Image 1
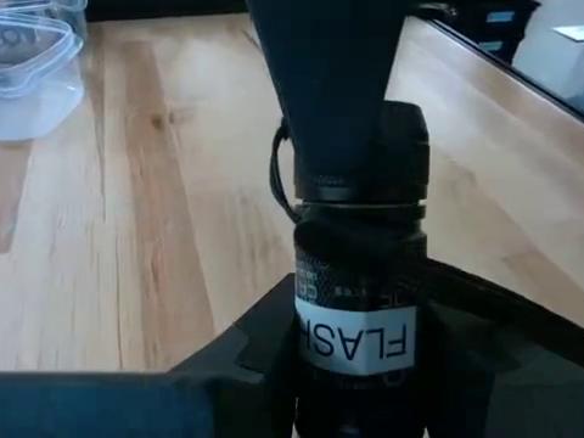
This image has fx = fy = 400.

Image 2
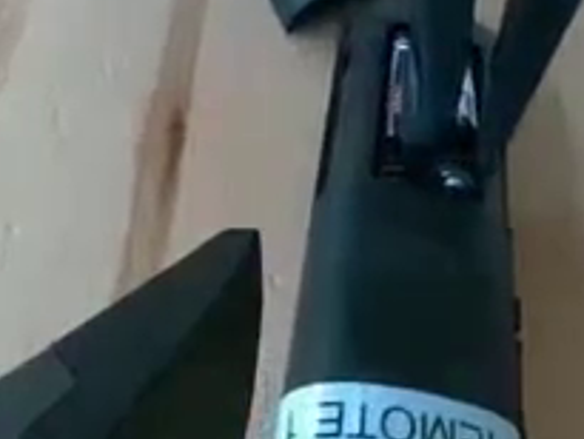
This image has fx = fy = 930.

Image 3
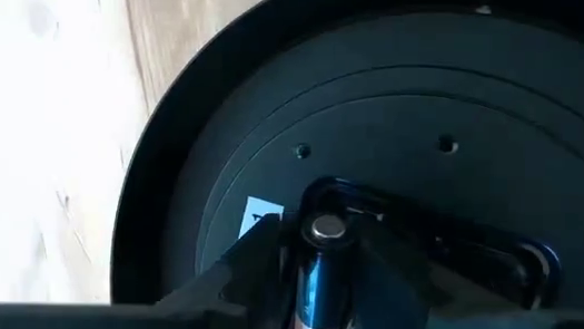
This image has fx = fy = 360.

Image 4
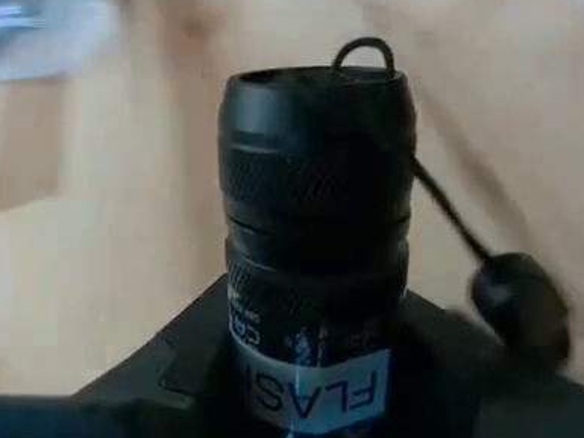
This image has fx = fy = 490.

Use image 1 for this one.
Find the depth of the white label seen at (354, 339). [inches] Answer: 2.8 inches
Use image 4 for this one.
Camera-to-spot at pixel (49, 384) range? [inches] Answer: 6.5 inches
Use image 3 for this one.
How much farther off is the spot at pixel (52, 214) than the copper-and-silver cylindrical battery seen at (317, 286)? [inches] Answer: 3.9 inches
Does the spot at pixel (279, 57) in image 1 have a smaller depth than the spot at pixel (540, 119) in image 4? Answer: yes
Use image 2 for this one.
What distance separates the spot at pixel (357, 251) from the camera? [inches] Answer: 6.4 inches
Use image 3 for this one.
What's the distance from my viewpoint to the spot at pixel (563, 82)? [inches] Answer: 3.7 inches
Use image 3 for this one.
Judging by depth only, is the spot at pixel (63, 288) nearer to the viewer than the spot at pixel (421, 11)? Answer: no
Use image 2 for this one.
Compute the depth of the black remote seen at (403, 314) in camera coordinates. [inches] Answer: 6.0 inches
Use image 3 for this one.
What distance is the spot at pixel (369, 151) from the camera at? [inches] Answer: 4.1 inches
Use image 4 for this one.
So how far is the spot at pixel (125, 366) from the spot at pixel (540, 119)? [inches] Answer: 7.7 inches
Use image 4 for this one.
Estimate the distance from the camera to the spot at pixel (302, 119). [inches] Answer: 2.5 inches
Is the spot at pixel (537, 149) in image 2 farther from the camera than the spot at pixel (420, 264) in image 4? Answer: yes
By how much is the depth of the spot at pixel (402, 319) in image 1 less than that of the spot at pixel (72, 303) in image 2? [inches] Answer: 4.4 inches
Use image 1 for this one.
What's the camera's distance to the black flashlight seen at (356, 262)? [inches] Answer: 2.8 inches
